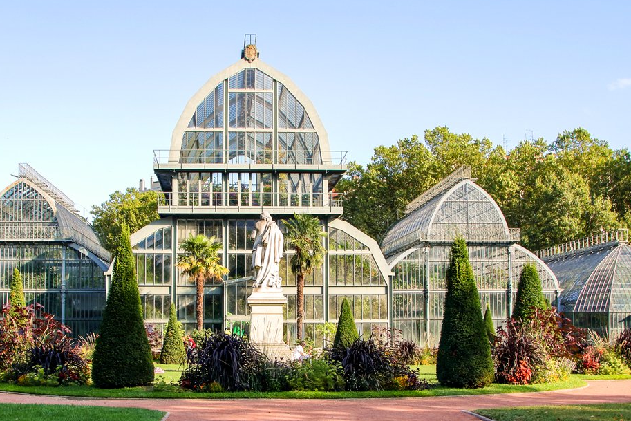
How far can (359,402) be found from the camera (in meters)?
19.2

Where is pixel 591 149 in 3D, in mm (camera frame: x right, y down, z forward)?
(22129, -4853, 59792)

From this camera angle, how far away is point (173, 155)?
138 ft

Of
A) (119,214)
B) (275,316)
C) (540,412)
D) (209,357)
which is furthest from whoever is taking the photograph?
(119,214)

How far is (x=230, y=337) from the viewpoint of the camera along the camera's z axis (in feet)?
72.3

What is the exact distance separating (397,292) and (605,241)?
1627cm

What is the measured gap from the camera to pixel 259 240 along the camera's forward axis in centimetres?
2604

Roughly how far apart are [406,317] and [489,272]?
6007mm

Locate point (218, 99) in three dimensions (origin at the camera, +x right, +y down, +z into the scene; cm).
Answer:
(-587, -666, 4310)

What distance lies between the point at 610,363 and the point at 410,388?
12424 mm

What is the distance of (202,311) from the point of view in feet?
126

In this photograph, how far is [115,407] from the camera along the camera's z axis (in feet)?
54.2

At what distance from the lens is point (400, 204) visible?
62353mm

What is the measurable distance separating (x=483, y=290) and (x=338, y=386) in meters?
24.1

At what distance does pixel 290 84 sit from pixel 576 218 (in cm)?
2445

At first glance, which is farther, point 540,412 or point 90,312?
point 90,312

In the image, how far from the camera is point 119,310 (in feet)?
71.4

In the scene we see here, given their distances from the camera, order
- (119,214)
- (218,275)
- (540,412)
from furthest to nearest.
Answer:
(119,214), (218,275), (540,412)

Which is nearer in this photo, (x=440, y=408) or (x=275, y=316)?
(x=440, y=408)

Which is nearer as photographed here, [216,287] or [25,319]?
[25,319]

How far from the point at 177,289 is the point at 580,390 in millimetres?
23715

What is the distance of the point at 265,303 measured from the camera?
83.9 ft

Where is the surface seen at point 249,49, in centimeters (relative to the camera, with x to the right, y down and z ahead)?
(-412, -989, 4449)
